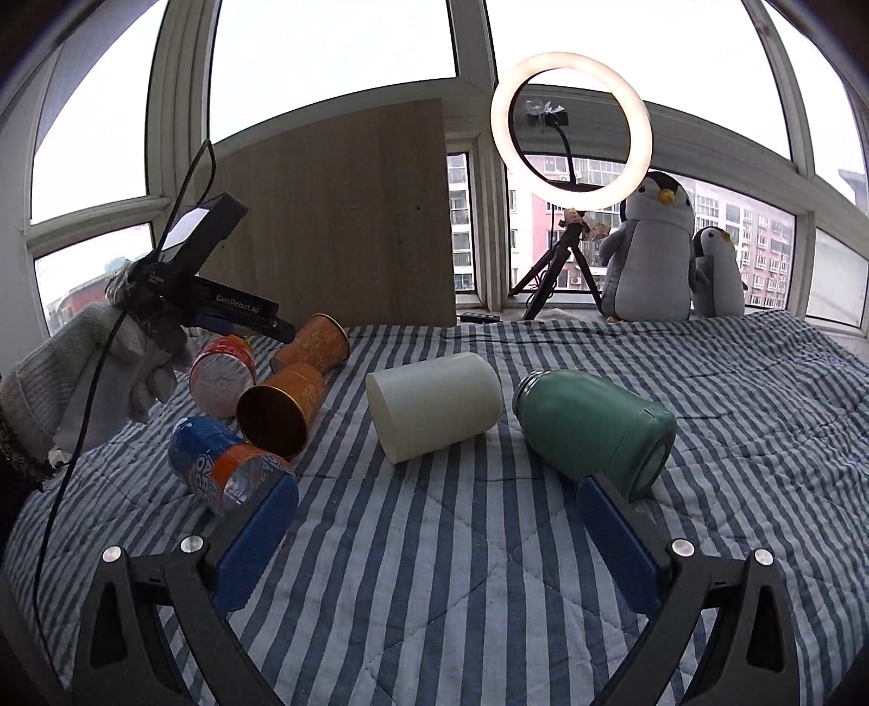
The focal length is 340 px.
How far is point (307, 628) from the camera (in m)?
0.136
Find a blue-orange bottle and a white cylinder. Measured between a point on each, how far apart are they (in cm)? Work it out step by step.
Blue-orange bottle: pixel (228, 467), depth ≈ 17.3 cm
White cylinder: pixel (435, 405), depth ≈ 24.1 cm
Offset across the image ≈ 13.2 cm
Depth offset = 24.1 - 17.3 = 6.8 cm
Straight-line distance = sqrt(offset across the image^2 + depth offset^2) = sqrt(13.2^2 + 6.8^2) = 14.8 cm
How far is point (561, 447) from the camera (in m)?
0.213
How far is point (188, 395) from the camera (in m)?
0.396
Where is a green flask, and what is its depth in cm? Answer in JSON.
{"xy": [592, 429], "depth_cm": 19.2}
